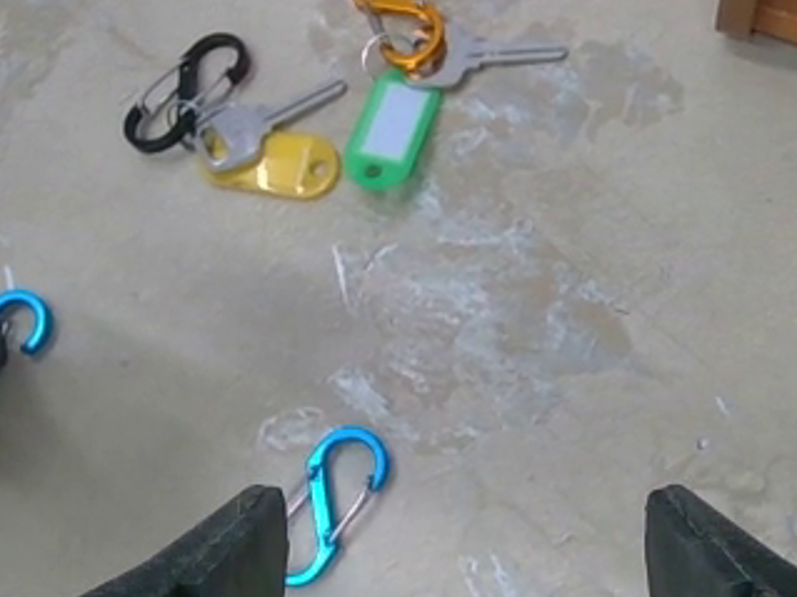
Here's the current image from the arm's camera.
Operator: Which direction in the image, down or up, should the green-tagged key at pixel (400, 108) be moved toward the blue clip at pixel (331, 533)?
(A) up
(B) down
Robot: B
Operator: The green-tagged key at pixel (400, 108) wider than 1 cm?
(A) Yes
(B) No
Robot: A
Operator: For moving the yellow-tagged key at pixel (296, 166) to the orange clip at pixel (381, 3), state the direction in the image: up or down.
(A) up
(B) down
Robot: A
